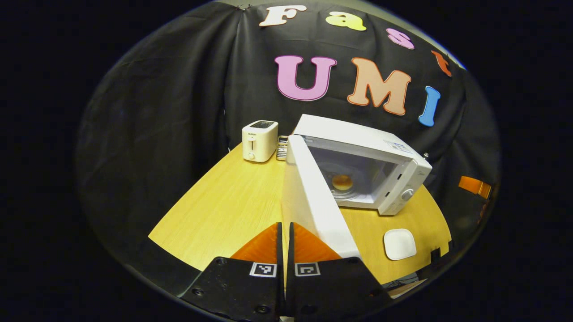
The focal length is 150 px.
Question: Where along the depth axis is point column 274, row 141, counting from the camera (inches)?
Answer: 26.5

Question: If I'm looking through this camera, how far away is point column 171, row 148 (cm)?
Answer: 42.7

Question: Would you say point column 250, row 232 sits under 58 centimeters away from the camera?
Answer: Yes.

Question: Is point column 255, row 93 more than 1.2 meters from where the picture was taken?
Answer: No.

